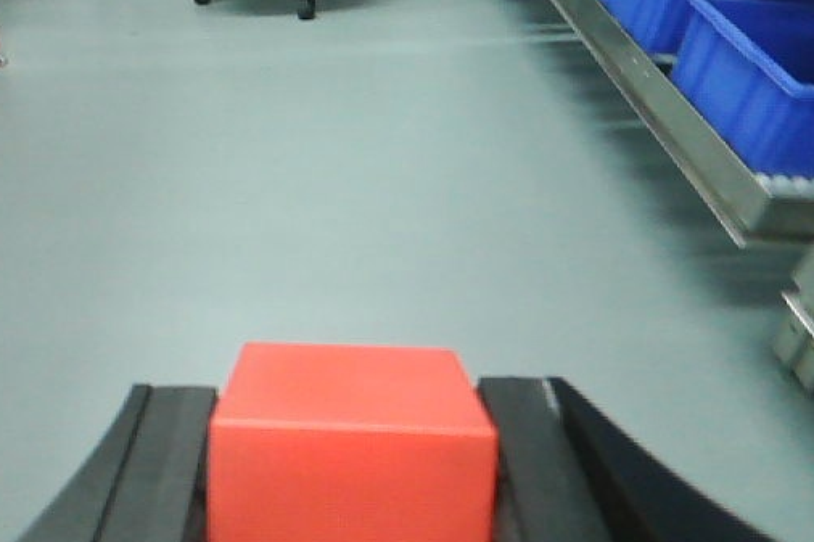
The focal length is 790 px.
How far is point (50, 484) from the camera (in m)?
1.222
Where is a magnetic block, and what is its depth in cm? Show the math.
Location: (354, 454)
Endpoints: (208, 487), (493, 487)
Apparent span = 493 − 208 = 285 px
Real span ≈ 3.4 cm
Distance from the camera = focal length × real span / apparent span = 790 × 3.4 / 285 = 9.4 cm
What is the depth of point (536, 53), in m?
2.427
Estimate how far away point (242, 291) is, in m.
1.576
